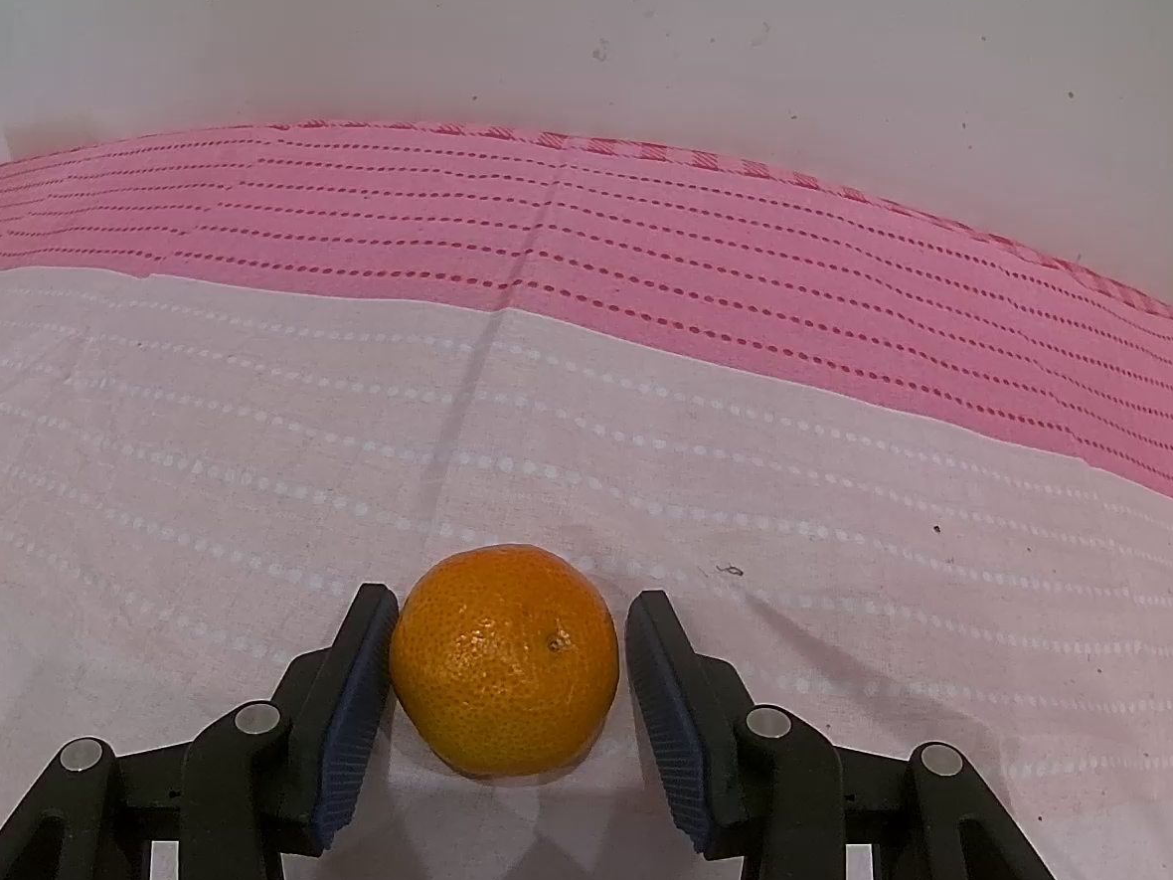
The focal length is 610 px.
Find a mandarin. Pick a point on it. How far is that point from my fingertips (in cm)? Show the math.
Where the fingertips would meet: at (515, 615), depth ≈ 12.9 cm
Mandarin: at (505, 662), depth ≈ 9.3 cm
Forward = object depth − fingertip depth = 9.3 − 12.9 = -3.6 cm
Right of the fingertips ≈ -0.2 cm
Down from the fingertips ≈ -0.2 cm
Distance = √(forward² + right² + down²) = √((-3.6)² + (-0.2)² + (-0.2)²) = 3.6 cm
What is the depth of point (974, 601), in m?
0.125
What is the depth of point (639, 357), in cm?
17.7
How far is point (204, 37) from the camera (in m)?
0.258
